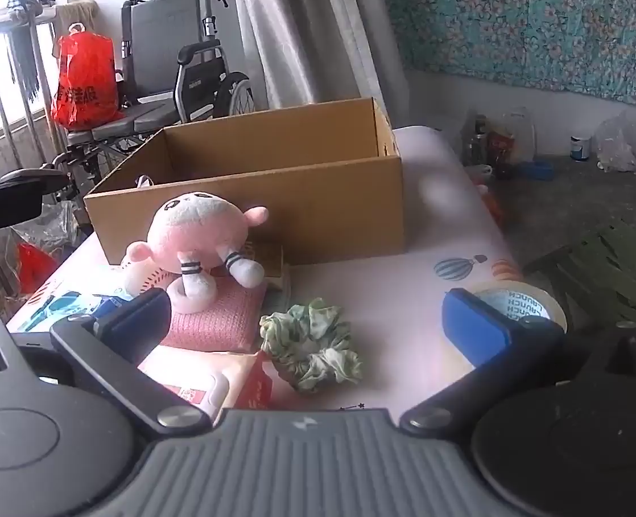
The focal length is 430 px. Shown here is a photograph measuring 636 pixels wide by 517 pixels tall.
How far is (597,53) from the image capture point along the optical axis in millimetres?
1437

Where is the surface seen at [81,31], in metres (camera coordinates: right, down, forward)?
(-0.798, -0.737, 1.115)

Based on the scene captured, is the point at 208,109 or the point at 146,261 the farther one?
the point at 208,109

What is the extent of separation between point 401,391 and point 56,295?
1.472ft

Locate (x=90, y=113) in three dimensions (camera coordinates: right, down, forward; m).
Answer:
(-0.772, -0.469, 1.233)

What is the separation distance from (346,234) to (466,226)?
0.159 m

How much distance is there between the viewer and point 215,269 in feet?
1.369

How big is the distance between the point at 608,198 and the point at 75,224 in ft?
7.013

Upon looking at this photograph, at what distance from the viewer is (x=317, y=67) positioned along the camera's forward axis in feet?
3.563

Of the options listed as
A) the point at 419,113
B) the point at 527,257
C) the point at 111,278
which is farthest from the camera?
the point at 419,113

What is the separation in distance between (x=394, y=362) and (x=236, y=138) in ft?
1.665

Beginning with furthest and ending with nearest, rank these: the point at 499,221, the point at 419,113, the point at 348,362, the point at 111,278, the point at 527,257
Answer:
the point at 419,113 → the point at 499,221 → the point at 527,257 → the point at 111,278 → the point at 348,362

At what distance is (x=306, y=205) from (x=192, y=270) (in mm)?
147

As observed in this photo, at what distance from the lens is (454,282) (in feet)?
1.393

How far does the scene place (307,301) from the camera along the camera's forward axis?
44.1 cm

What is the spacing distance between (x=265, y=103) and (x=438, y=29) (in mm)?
782

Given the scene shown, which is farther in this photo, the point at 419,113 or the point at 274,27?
the point at 419,113

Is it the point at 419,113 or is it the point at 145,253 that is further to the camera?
the point at 419,113

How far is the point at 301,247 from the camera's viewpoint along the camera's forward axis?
0.491m

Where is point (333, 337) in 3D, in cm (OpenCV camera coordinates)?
(1.4, 6.9, 36.8)

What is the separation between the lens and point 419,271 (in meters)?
0.452

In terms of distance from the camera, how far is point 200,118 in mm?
1359

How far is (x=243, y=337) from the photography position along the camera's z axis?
0.375 metres
